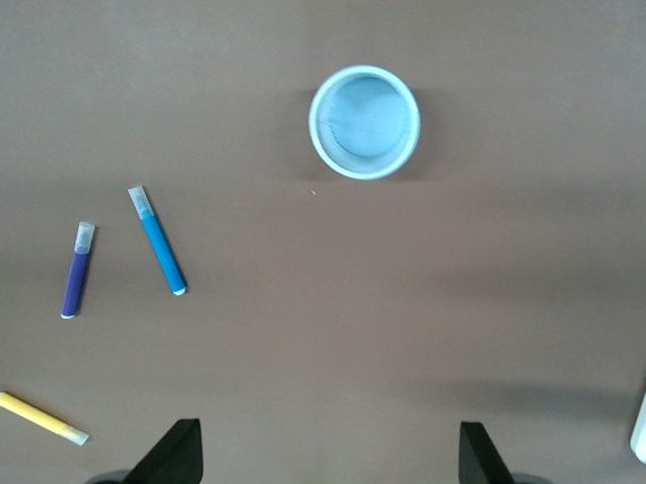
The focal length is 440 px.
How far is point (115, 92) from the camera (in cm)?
45.0
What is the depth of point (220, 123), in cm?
45.8
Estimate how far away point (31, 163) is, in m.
0.482
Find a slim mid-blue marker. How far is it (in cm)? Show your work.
Position in the image: (152, 226)
Opposite edges: (134, 188), (181, 294)
Size in pixels = √((181 - 134)² + (294 - 188)²) = 116 px
Actual size ≈ 13.2 cm
Depth = focal length × actual size / size in pixels = 440 × 13.2 / 116 = 50.1 cm
